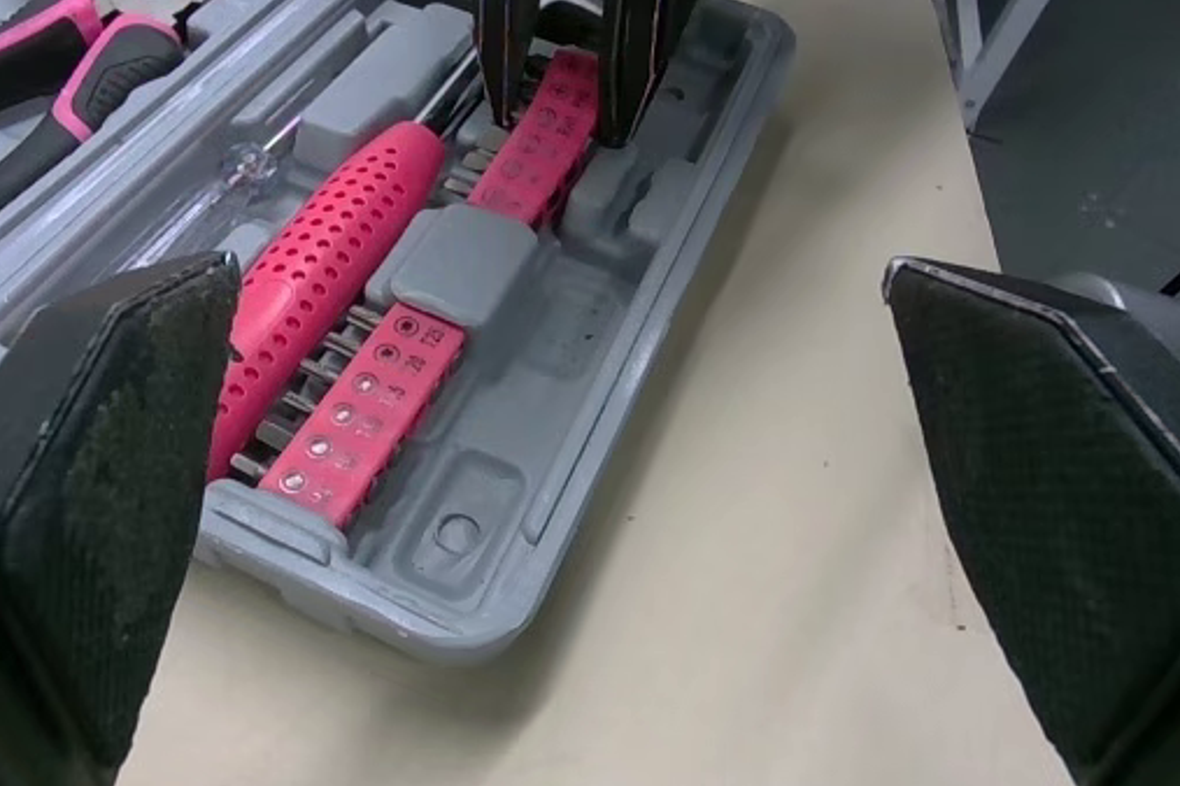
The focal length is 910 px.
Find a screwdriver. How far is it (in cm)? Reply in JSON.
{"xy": [320, 259], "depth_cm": 18.2}
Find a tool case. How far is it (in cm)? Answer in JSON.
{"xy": [320, 49], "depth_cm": 23.3}
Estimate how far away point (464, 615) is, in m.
0.134
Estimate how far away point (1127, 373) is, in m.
0.065
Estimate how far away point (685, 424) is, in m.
0.180
